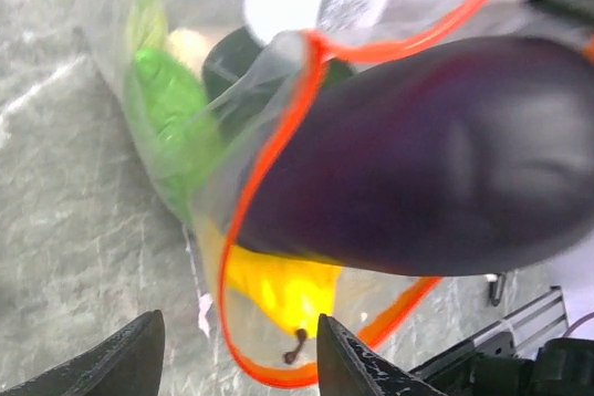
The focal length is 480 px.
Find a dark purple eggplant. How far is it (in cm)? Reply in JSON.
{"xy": [451, 170], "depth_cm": 12.5}
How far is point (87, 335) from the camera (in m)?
0.31
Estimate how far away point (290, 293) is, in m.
0.21
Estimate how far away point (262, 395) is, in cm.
38.6
